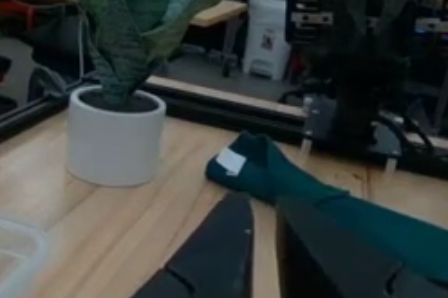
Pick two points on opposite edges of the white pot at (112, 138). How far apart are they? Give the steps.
Real span ≈ 9.1 cm
Opposite edges: (69, 131), (160, 144)
Span in the image = √((160 − 69)² + (144 − 131)²) = 92 px
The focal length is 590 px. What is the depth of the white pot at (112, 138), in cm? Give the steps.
Distance = focal length × real span ÷ span in the image = 590 × 9.1 ÷ 92 = 58.4 cm
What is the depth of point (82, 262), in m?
0.443
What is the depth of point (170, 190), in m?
0.587
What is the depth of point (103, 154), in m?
0.567
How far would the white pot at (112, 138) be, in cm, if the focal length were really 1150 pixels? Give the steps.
Distance = focal length × real span ÷ span in the image = 1150 × 9.1 ÷ 92 = 113.8 cm
